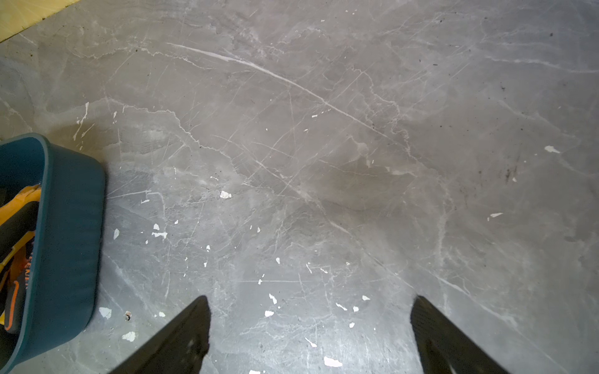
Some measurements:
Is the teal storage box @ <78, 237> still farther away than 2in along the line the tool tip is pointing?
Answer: Yep
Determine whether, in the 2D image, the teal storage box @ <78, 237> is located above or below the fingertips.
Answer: Above
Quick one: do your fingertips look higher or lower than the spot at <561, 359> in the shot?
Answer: Higher
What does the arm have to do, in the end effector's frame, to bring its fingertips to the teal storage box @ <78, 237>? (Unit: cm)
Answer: left: 27.6, down: 7.4, forward: 13.7
